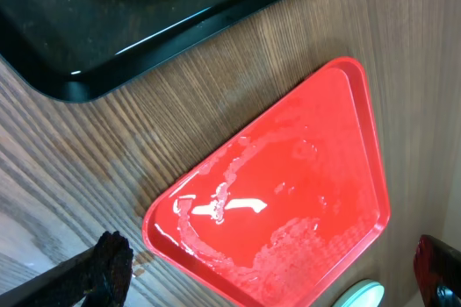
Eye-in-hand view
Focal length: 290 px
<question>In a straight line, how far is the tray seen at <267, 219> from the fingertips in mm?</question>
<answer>approx. 282 millimetres</answer>
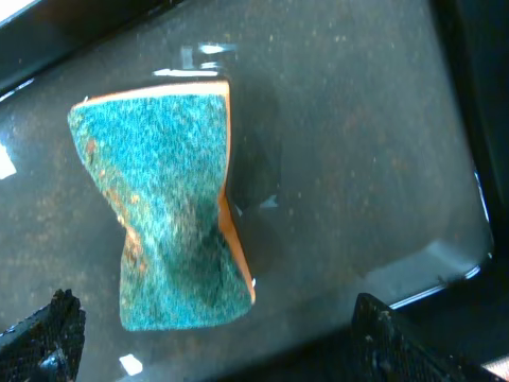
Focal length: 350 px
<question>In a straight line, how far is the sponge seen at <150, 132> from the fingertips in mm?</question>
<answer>approx. 62 millimetres</answer>
